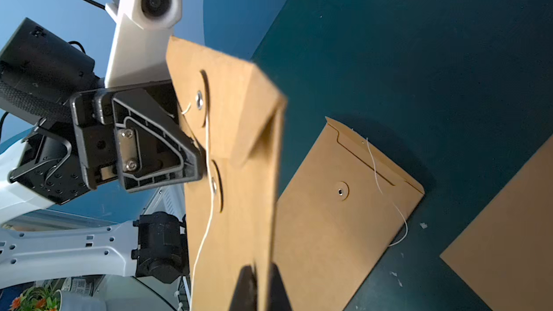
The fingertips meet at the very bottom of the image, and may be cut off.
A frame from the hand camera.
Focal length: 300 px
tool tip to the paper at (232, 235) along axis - 28 mm
